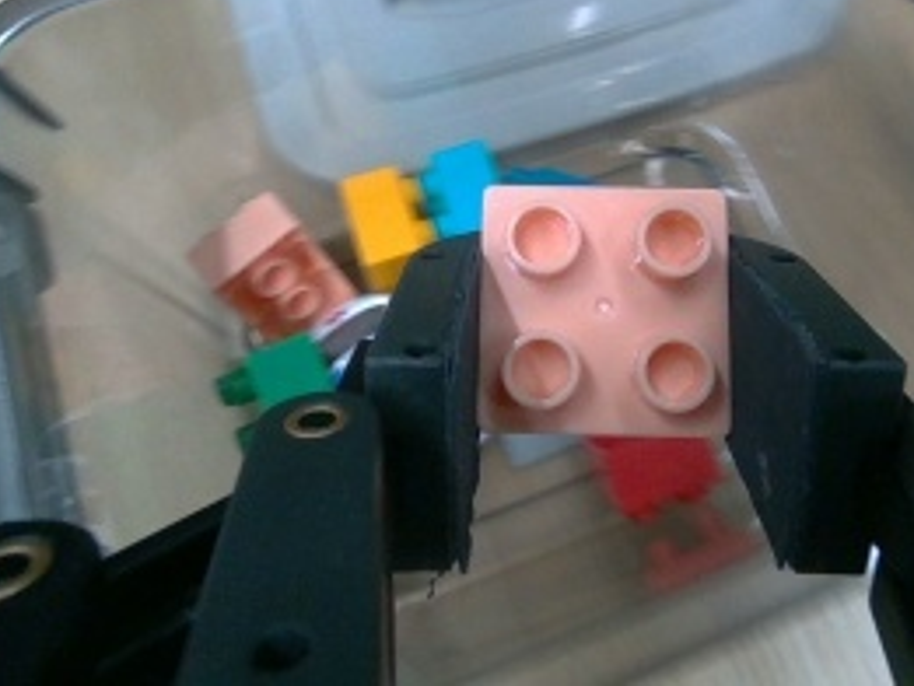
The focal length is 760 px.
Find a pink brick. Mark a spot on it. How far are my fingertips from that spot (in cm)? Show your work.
Where the fingertips would meet: pixel (584, 309), depth ≈ 11.2 cm
Pink brick: pixel (604, 355), depth ≈ 10.6 cm
Forward = object depth - fingertip depth = 10.6 - 11.2 = -0.6 cm
Right of the fingertips ≈ 0.2 cm
Down from the fingertips ≈ 0.6 cm
Total distance = √(forward² + right² + down²) = √((-0.6)² + 0.2² + 0.6²) = 0.9 cm
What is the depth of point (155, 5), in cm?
16.5
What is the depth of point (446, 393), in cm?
7.5
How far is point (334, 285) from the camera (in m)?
0.245
